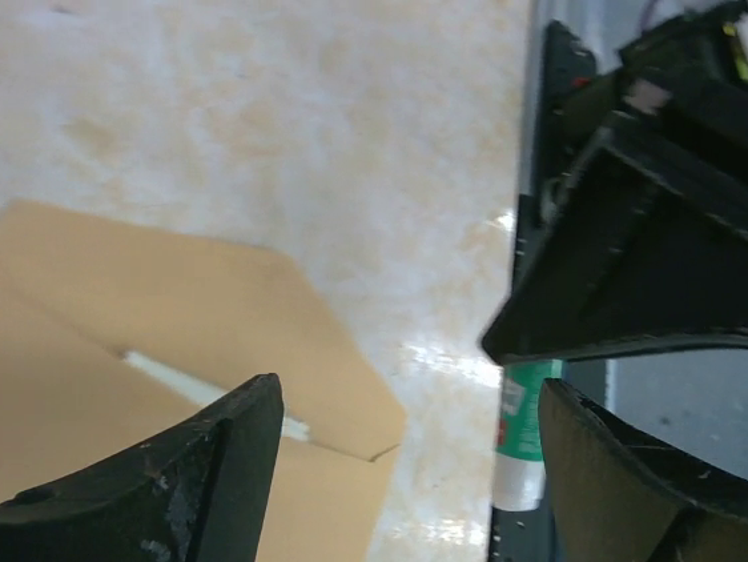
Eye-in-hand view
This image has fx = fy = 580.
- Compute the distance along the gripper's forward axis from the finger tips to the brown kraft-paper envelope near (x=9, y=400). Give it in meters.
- Roughly 0.035 m.
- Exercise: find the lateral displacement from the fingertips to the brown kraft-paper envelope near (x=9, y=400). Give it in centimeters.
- My estimate is 15.1 cm left.
